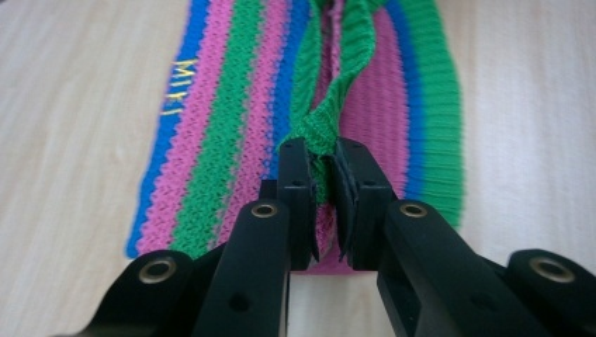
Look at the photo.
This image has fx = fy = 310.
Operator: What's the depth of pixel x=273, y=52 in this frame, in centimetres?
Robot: 17.9 cm
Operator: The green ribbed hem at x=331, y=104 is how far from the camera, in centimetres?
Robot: 11.7 cm
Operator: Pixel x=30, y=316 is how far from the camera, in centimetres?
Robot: 16.7 cm
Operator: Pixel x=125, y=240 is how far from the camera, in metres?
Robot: 0.168 m
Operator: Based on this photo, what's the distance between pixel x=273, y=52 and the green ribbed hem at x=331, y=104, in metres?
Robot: 0.081 m
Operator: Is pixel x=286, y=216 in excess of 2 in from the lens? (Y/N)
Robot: Y
